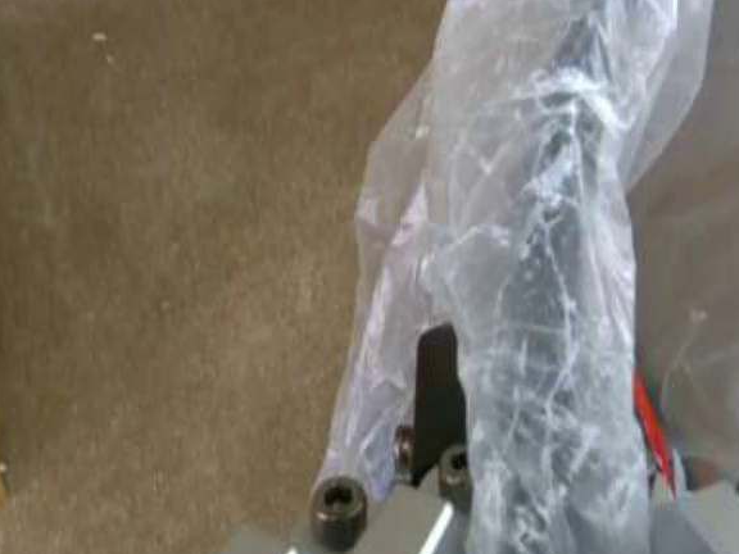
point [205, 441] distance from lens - 51.2 cm
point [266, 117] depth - 66.2 cm
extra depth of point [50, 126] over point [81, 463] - 13.0 cm
